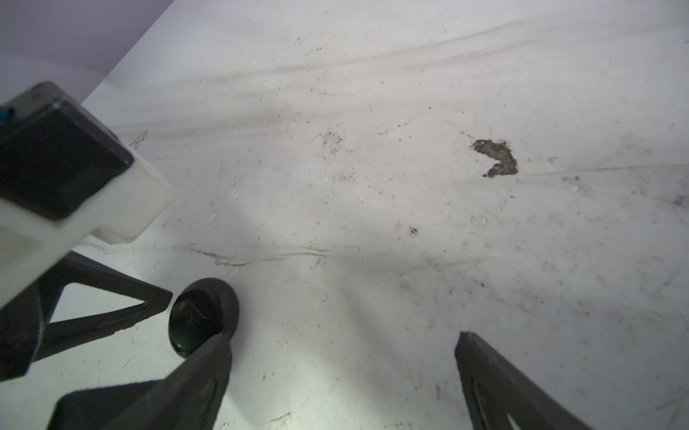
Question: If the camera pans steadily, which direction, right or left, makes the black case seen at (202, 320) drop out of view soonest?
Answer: Right

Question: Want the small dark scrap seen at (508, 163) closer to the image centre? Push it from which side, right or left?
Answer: Right

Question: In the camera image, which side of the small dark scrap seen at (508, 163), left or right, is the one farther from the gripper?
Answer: Right

